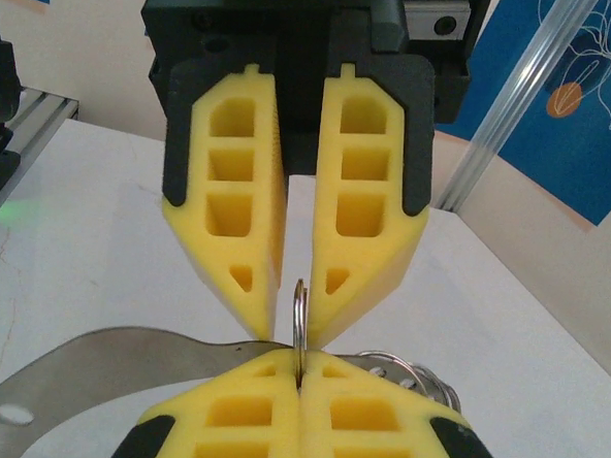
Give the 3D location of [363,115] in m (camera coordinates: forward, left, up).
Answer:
(0.102, -0.015, 0.029)

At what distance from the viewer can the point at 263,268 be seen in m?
0.090

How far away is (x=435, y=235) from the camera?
68.5cm

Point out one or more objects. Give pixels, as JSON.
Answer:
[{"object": "keyring", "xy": [298, 305]}]

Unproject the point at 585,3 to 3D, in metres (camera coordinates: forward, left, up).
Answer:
(0.669, -0.458, 0.369)

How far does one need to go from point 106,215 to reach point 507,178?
68.6 cm

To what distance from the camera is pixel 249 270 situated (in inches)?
3.57

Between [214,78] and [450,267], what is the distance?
0.567m

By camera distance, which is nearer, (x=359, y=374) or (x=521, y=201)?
(x=359, y=374)

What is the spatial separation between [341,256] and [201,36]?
0.074 metres

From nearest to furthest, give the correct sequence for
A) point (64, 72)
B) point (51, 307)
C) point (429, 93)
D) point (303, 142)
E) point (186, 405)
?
point (186, 405), point (429, 93), point (303, 142), point (51, 307), point (64, 72)

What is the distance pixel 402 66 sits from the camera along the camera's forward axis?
101 millimetres

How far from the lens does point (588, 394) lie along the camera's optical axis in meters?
0.466

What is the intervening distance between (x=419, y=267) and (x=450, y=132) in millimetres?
347

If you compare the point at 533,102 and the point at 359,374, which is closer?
the point at 359,374

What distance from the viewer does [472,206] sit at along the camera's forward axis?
0.832 meters

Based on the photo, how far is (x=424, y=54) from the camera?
0.431 feet

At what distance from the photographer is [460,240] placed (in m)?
0.710
